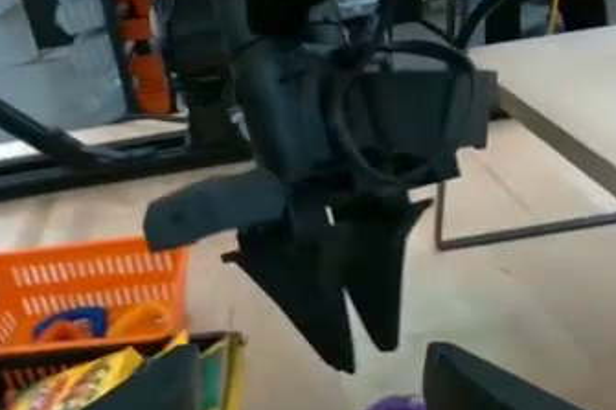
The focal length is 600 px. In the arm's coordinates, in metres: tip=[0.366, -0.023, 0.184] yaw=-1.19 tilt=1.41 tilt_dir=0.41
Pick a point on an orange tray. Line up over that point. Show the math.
Orange tray: pixel (26, 284)
Where the gripper would land: below the picture
Offset right in the picture ≈ -0.200 m
Offset up in the picture ≈ 0.284 m
Picture right, in the arm's axes = (cos(yaw), sin(yaw)) = (cos(-1.19), sin(-1.19)) = (0.372, -0.928)
Picture up, in the arm's axes = (-sin(yaw), cos(yaw)) = (0.928, 0.372)
Move = offset right × picture right + offset up × picture up = -0.200 × (0.372, -0.928) + 0.284 × (0.928, 0.372) = (0.189, 0.291) m
Goal = tip + move = (0.366, -0.023) + (0.189, 0.291) = (0.555, 0.268) m
Distance to move = √(0.189² + 0.291²) = 0.347 m
Already lined up (within 0.02 m)? 0.347 ≥ 0.02, so no
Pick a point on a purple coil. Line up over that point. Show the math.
Purple coil: pixel (399, 407)
Where the gripper would land: below the picture
Offset right in the picture ≈ 0.044 m
Offset up in the picture ≈ 0.162 m
Picture right, in the arm's axes = (cos(yaw), sin(yaw)) = (cos(-1.19), sin(-1.19)) = (0.372, -0.928)
Picture up, in the arm's axes = (-sin(yaw), cos(yaw)) = (0.928, 0.372)
Move = offset right × picture right + offset up × picture up = 0.044 × (0.372, -0.928) + 0.162 × (0.928, 0.372) = (0.167, 0.019) m
Goal = tip + move = (0.366, -0.023) + (0.167, 0.019) = (0.533, -0.004) m
Distance to move = √(0.167² + 0.019²) = 0.168 m
Already lined up (within 0.02 m)? 0.168 ≥ 0.02, so no
